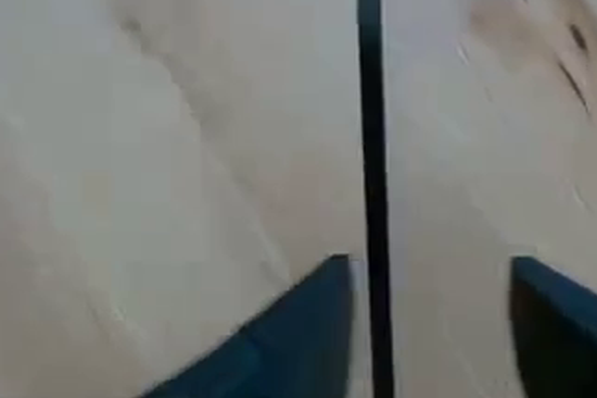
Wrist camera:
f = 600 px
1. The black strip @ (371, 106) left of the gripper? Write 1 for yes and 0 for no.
1
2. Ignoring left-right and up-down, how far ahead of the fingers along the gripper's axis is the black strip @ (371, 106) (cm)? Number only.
4.5
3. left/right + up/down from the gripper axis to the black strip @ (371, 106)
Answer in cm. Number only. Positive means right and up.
(-1.2, 2.2)
